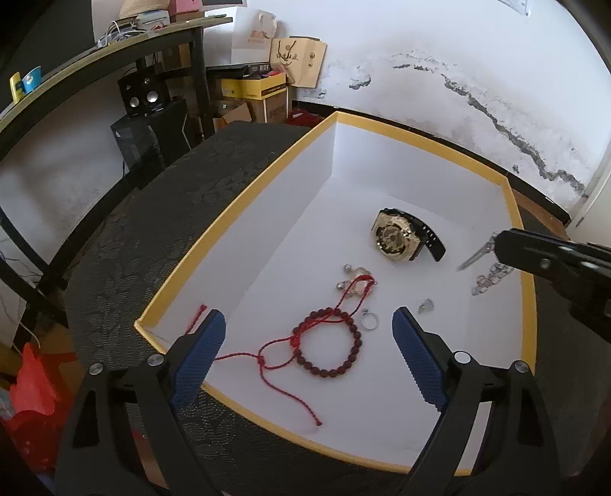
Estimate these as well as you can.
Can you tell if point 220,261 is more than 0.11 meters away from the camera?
Yes

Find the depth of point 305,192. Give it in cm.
28 centimeters

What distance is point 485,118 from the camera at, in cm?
98 centimeters

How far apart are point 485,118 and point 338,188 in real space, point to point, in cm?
146 centimeters

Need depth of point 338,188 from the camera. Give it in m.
0.33 meters

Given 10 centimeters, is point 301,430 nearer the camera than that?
No

